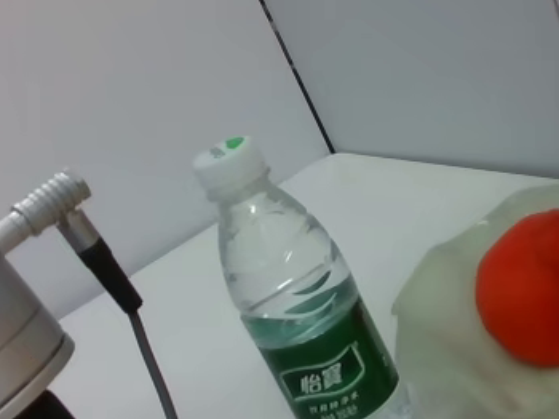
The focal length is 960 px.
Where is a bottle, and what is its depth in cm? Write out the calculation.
Position in the image: (291, 288)
Edges: (245, 327), (350, 274)
Size in pixels = sqrt((350 - 245)^2 + (327 - 274)^2) = 118 px
Physical size: about 5.8 cm
Depth = focal length * physical size / size in pixels = 960 * 5.8 / 118 = 47.2 cm
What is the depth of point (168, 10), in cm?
92.0
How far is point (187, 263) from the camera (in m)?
0.91
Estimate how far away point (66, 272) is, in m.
0.92
